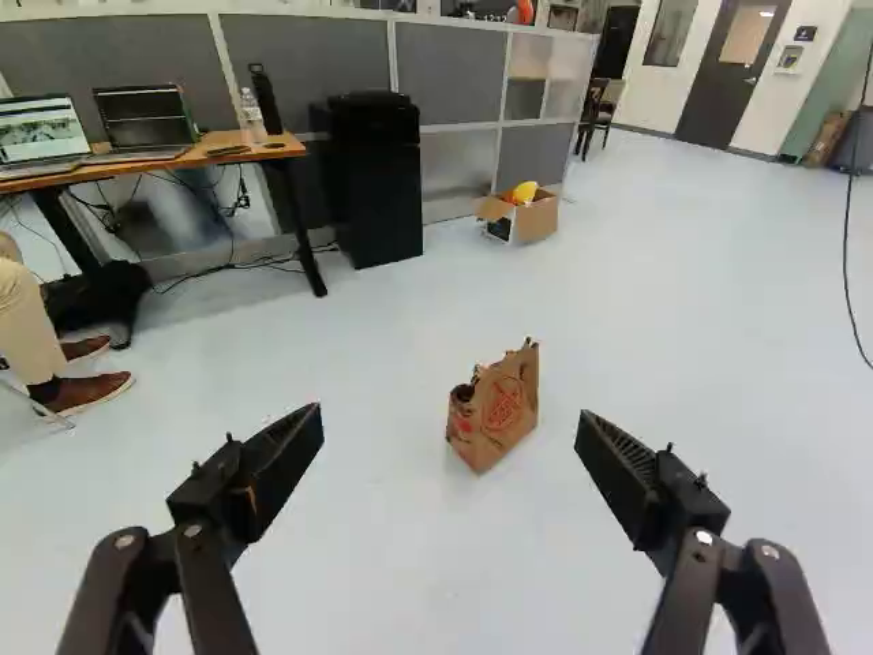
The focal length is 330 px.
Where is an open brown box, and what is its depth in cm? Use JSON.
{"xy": [536, 220], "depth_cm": 223.5}
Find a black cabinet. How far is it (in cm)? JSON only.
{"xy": [381, 205], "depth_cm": 179.3}
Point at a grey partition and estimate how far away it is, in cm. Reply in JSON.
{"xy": [336, 60], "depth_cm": 163.6}
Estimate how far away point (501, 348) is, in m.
1.470
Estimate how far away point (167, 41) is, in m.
1.337
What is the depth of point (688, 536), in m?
0.103
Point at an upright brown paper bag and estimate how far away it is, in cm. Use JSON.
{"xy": [494, 412], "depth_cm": 97.7}
